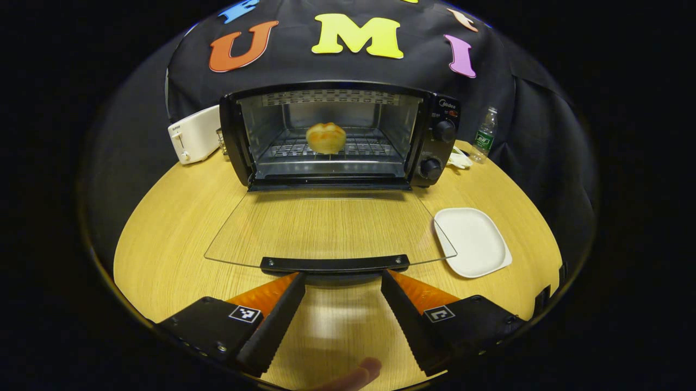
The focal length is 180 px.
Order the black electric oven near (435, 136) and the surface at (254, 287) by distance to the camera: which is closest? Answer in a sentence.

The surface at (254, 287) is in front.

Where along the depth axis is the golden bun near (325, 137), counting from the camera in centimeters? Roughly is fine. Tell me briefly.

27 cm.

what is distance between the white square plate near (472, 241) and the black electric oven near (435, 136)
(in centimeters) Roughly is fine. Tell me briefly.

Around 19 cm, point to point.

